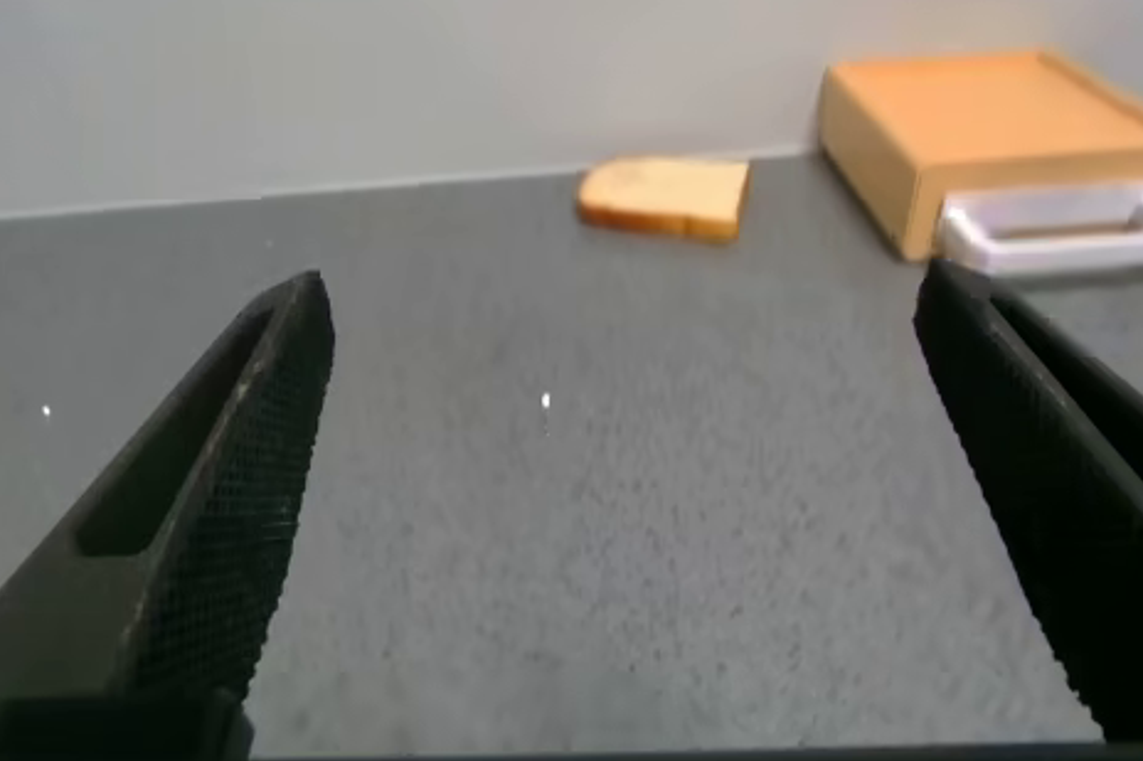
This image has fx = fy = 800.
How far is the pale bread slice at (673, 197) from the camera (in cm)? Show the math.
Physical size ≈ 12.8 cm
Endpoints: (580, 191), (742, 202)
Size in pixels = √((742 - 580)² + (202 - 191)²) = 162 px
Depth = focal length × physical size / size in pixels = 800 × 12.8 / 162 = 63.2 cm
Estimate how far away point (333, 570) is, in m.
0.380
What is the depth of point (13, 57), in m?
0.655
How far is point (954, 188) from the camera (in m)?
0.526
